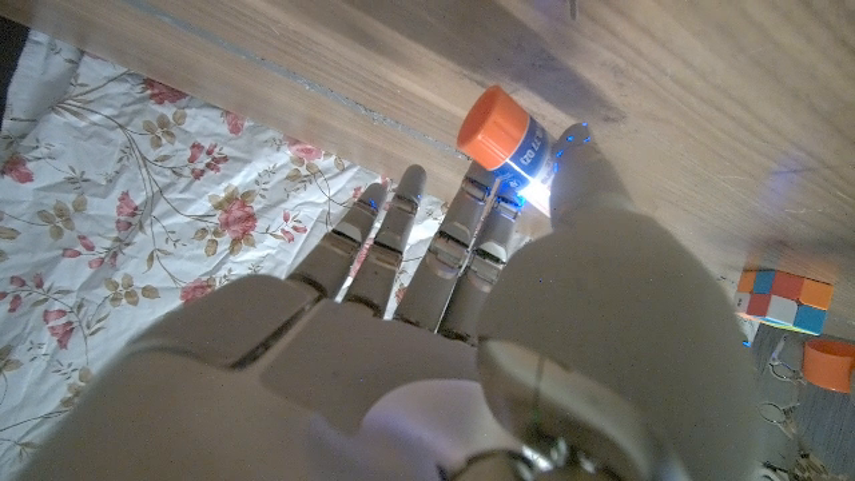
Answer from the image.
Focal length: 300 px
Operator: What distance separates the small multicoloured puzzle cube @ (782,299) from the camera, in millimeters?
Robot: The depth is 310 millimeters.
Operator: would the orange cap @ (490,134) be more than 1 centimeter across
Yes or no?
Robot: yes
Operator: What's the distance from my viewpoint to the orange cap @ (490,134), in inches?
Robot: 4.6 inches.
